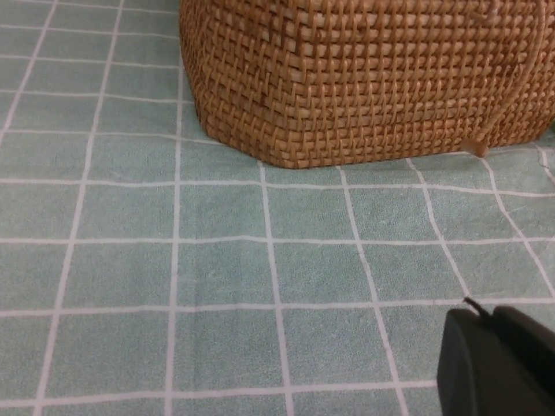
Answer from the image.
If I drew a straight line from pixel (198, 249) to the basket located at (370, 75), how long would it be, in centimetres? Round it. 13cm
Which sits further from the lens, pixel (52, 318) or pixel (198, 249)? pixel (198, 249)
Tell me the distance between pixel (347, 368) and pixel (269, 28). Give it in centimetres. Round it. 16cm
